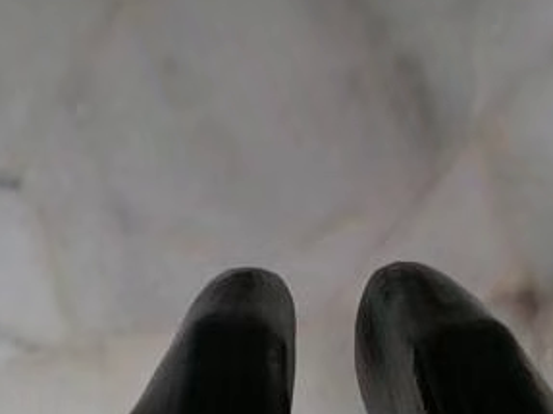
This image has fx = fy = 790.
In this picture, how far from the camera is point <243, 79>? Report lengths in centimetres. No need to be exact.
69 cm
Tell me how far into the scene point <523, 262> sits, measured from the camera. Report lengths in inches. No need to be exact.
26 in
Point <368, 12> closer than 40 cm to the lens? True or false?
false
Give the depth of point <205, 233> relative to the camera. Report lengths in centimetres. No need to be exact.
68 cm
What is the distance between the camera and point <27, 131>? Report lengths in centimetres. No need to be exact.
71 cm
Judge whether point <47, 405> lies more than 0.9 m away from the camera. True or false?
false
